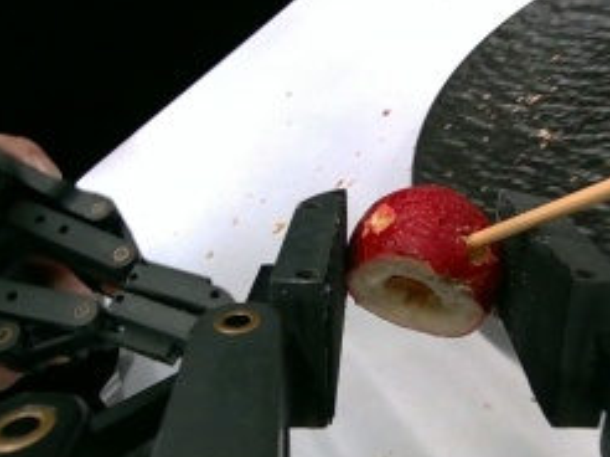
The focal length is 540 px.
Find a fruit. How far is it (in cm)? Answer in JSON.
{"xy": [422, 279], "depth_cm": 9.5}
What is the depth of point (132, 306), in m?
0.164
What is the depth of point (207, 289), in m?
0.181
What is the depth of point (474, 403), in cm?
18.0
